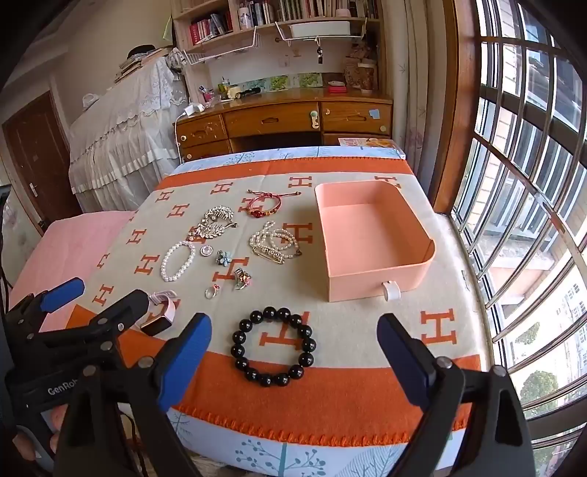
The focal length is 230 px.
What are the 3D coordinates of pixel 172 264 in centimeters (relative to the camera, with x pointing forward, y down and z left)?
(32.1, 1.8, 19.5)

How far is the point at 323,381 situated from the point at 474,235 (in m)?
0.861

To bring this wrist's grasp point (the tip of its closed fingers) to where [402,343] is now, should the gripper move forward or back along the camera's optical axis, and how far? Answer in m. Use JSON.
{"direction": "back", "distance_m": 0.049}

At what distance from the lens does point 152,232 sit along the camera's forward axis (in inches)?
15.38

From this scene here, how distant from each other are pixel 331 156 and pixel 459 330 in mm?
448

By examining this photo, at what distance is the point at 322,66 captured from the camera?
1.062 metres

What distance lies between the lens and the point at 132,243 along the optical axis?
1.242ft

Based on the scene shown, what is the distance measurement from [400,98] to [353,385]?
105.3 centimetres

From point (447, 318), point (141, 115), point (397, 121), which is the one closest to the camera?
point (447, 318)

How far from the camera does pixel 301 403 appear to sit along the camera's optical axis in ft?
0.576

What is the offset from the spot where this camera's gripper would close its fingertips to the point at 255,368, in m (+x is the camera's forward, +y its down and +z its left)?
(0.076, 0.081, 0.041)

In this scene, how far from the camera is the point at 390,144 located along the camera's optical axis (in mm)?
780

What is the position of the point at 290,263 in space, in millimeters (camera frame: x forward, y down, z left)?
(293, 14, 5)

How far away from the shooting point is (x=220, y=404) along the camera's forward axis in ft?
0.586

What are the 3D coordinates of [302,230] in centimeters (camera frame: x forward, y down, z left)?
(33.3, -3.3, -1.3)

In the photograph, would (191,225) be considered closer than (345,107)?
Yes

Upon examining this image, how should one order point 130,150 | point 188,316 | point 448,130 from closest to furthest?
point 188,316 < point 448,130 < point 130,150

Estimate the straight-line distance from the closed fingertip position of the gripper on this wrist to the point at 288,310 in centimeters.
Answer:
11.0

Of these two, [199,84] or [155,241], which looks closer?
[155,241]

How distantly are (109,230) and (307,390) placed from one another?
936mm

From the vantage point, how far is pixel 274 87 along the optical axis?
122.9cm

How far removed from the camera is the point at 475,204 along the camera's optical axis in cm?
61.6

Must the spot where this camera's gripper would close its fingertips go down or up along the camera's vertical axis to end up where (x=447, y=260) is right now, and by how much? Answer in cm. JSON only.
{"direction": "up", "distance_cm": 2.6}

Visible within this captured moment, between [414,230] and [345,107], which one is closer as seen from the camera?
[414,230]

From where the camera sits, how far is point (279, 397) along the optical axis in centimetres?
18.2

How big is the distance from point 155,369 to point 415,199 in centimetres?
42.0

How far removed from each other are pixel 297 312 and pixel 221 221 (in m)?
0.222
